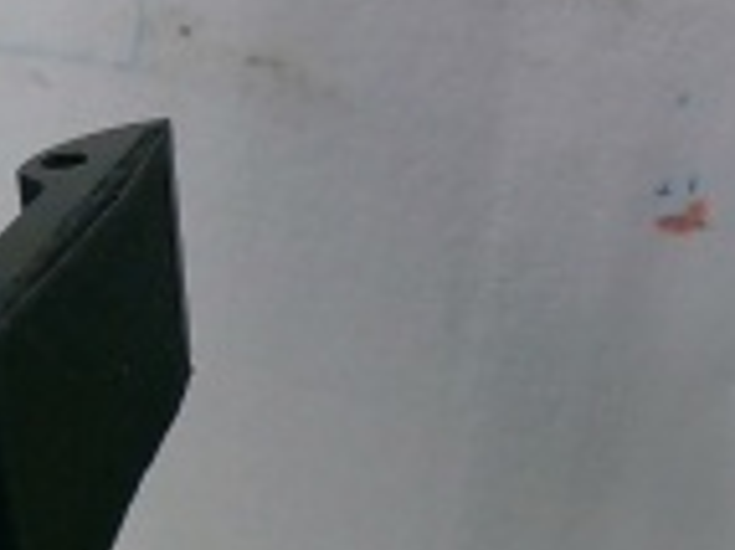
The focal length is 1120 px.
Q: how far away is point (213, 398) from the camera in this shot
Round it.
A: Around 23 cm.
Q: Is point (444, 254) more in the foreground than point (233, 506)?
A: yes
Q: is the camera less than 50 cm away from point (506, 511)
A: yes
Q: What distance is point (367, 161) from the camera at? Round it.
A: Around 20 cm.
